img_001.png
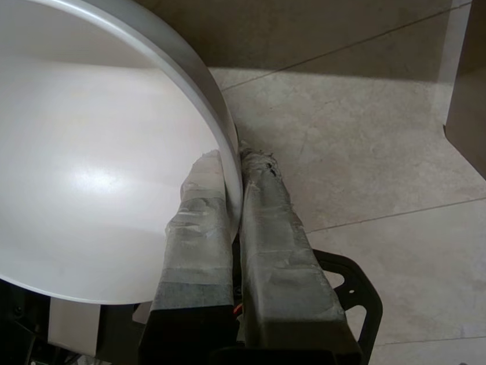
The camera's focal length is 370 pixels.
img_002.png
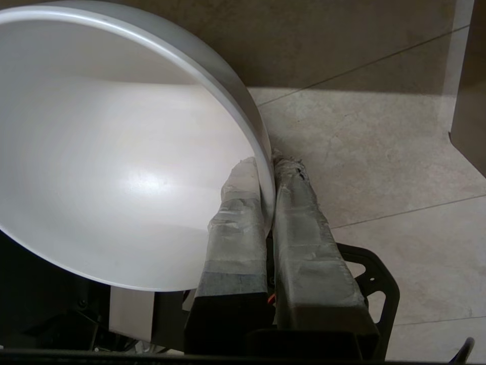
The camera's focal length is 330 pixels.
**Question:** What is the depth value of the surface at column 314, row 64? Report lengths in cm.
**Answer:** 63.1 cm

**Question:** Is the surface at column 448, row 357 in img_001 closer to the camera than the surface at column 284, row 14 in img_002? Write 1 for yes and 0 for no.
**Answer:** 0

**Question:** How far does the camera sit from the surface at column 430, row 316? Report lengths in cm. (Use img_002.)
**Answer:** 82.1 cm

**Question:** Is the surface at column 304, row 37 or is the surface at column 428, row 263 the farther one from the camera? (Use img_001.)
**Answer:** the surface at column 428, row 263

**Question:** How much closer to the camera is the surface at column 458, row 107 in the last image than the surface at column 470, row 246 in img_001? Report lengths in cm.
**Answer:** 21.2 cm

